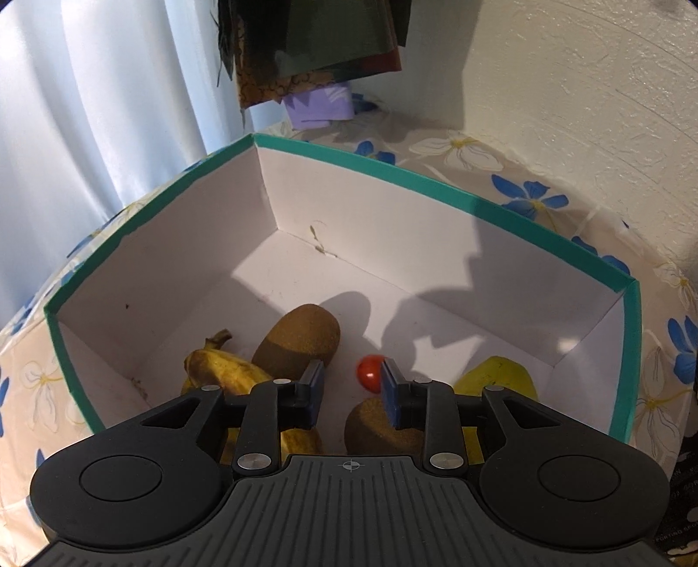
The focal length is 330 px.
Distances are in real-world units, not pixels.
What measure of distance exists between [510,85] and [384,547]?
441mm

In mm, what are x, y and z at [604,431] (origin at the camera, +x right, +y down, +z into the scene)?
(110, 62, 98)

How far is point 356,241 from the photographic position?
261 millimetres

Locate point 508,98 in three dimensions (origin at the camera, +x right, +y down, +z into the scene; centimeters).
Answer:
(19.9, -23.8, 32.5)

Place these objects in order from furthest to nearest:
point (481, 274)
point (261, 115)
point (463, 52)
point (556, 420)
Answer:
point (261, 115) → point (463, 52) → point (481, 274) → point (556, 420)

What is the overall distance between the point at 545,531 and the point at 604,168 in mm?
413

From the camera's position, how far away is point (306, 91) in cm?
29.0

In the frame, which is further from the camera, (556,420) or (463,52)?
(463,52)

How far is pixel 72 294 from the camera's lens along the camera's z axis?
0.510 ft

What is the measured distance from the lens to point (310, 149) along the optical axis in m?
0.213

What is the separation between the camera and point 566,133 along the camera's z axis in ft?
0.973

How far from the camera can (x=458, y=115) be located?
0.395 m

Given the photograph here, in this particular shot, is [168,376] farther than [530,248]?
Yes

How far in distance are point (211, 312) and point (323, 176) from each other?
5.75 inches

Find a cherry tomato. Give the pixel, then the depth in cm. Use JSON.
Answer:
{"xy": [370, 377], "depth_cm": 20.6}

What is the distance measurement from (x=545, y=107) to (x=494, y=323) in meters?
0.285

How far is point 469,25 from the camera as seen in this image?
0.285 m

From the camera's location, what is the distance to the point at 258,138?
0.234 meters
